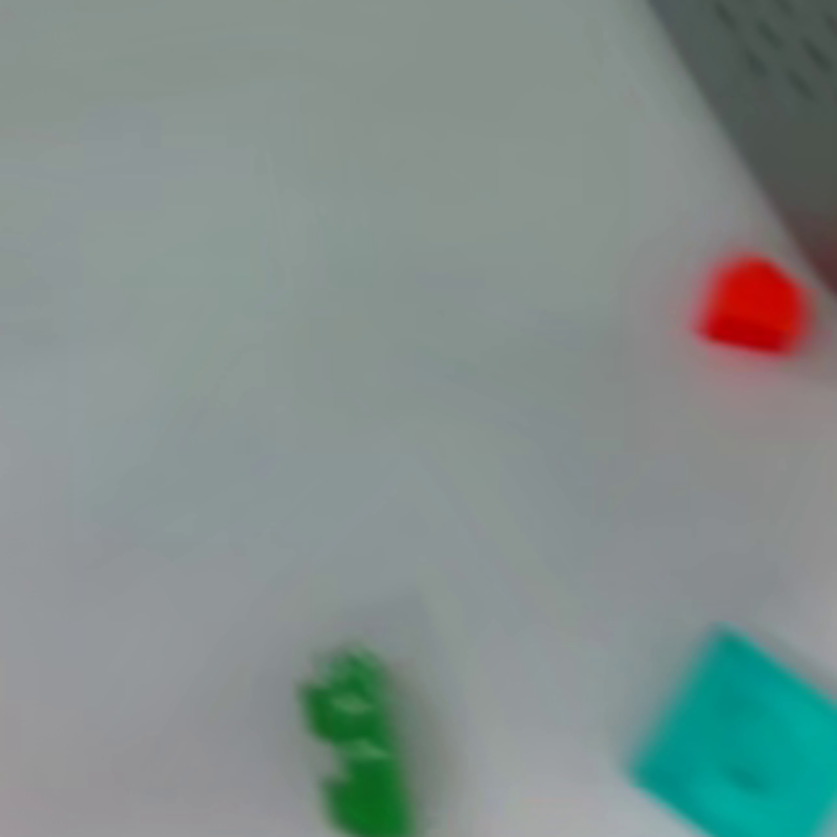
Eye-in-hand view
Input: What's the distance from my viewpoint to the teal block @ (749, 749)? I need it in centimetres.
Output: 28.7 centimetres
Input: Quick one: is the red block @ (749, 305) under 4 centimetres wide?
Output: yep
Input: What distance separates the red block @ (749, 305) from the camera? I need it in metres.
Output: 0.309 metres
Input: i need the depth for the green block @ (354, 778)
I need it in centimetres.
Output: 28.9 centimetres
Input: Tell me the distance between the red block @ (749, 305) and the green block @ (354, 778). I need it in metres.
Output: 0.118 metres
